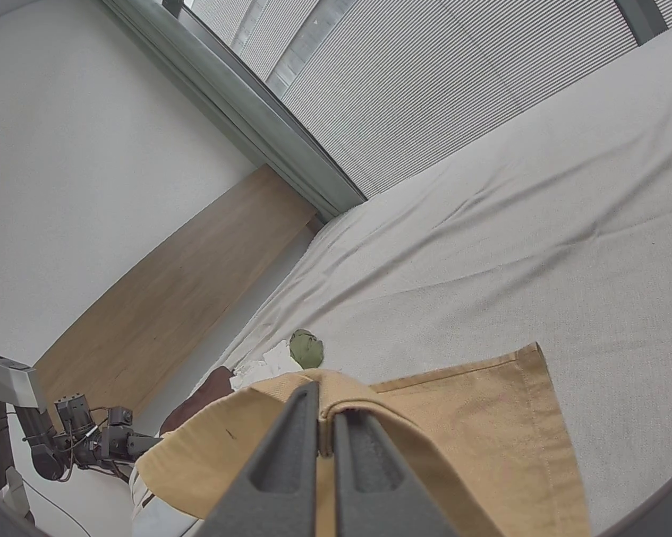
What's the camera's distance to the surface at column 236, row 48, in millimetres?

1106 millimetres

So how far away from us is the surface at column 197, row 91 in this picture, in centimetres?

115.4 centimetres

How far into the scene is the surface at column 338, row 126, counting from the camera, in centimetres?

116.5 centimetres

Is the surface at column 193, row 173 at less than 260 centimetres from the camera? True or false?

True

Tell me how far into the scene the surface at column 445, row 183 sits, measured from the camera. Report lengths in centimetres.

72.4 centimetres

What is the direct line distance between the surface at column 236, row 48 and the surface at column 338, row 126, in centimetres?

71.4 centimetres

